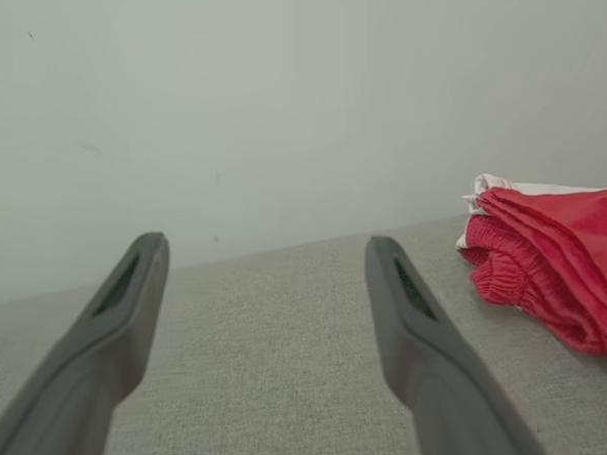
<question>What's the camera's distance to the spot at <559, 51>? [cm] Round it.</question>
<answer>Around 63 cm.</answer>
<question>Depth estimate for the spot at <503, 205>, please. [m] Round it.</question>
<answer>The depth is 0.33 m.</answer>
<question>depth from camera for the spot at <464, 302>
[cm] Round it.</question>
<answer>About 33 cm from the camera.</answer>
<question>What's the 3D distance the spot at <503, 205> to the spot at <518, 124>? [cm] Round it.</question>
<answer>approx 39 cm</answer>
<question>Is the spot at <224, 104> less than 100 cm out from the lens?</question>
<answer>yes</answer>
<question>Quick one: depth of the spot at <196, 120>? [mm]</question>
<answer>Approximately 646 mm.</answer>
